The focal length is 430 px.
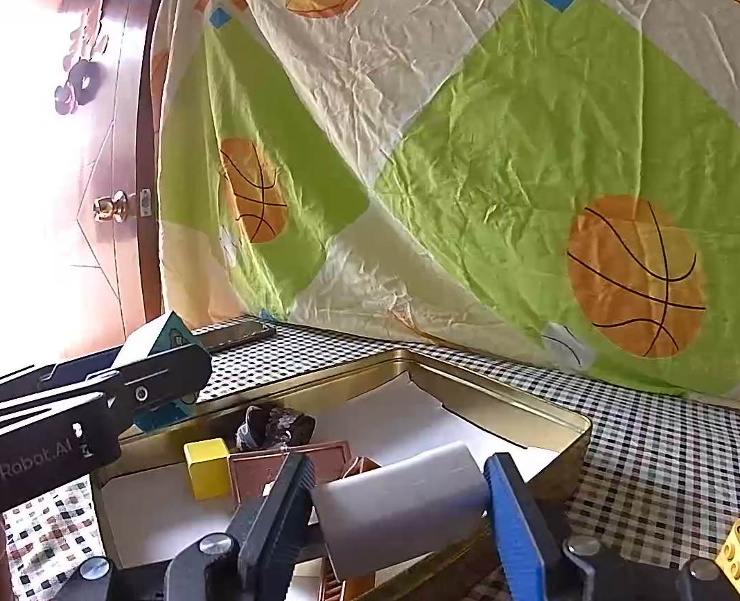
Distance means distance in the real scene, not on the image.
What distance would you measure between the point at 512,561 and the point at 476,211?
1.330ft

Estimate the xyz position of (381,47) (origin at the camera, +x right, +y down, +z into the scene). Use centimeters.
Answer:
(0.9, -31.2, 45.5)

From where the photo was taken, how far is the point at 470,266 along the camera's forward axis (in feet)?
1.545

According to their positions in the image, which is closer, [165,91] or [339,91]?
[339,91]

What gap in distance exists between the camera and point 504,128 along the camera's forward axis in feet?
1.328

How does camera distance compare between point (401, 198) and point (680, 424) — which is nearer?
point (680, 424)

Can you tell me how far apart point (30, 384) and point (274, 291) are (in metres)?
0.470

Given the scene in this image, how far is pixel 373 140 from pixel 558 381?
1.155 feet

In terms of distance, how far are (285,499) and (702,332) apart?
0.426 meters

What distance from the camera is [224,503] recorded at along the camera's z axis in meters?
0.234

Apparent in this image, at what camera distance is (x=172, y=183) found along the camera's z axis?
26.57 inches

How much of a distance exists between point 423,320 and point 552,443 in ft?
0.908

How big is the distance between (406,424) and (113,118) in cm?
87.0

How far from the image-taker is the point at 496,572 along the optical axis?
0.613 ft

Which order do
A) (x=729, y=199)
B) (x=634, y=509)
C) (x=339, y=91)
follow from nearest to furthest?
(x=634, y=509) → (x=729, y=199) → (x=339, y=91)

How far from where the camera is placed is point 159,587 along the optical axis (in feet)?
0.200

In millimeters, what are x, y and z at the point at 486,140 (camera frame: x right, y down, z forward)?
(120, -173, 419)

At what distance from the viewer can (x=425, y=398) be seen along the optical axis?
14.57 inches

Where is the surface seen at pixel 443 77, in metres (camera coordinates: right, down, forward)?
(0.078, -0.253, 0.426)

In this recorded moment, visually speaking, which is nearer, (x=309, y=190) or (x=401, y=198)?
(x=401, y=198)

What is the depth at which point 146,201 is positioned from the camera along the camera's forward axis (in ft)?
2.388

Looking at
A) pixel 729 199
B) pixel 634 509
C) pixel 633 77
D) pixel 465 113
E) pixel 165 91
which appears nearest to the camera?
pixel 634 509

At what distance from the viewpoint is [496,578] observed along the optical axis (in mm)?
183
